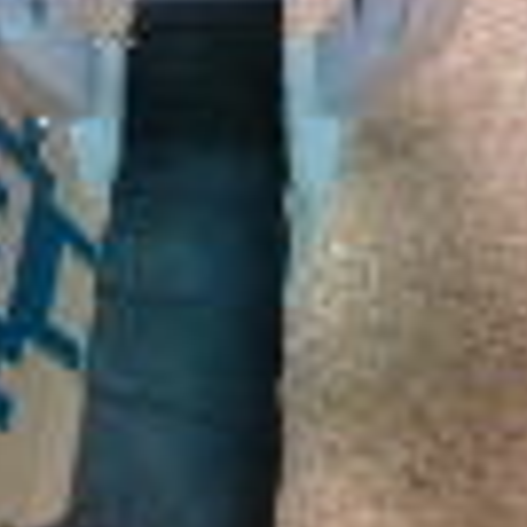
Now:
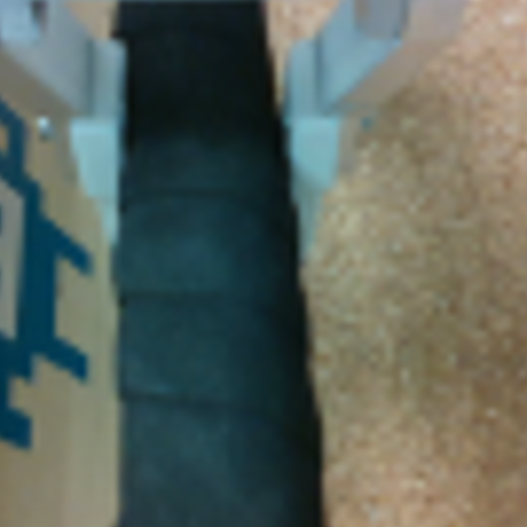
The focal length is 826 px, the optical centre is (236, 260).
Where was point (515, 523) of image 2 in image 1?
out of view
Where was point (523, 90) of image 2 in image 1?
out of view
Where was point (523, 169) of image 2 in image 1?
out of view
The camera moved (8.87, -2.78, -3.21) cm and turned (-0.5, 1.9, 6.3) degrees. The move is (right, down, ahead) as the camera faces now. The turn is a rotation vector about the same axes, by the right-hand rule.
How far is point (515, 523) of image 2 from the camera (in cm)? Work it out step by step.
In image 1: out of view, so can't triangulate
Depth ~ 23.9 cm
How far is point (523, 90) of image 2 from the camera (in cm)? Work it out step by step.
In image 1: out of view, so can't triangulate
Depth ~ 29.8 cm
